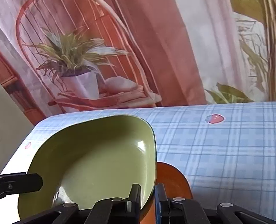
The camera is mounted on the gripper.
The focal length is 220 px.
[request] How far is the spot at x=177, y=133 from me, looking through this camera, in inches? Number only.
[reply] 13.7
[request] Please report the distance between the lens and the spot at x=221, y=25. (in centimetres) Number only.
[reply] 34.7
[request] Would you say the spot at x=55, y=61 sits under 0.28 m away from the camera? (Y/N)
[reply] N
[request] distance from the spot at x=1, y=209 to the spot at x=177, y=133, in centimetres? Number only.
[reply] 39.6
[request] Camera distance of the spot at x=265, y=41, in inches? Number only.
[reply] 12.6
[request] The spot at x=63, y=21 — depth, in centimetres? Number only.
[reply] 47.6
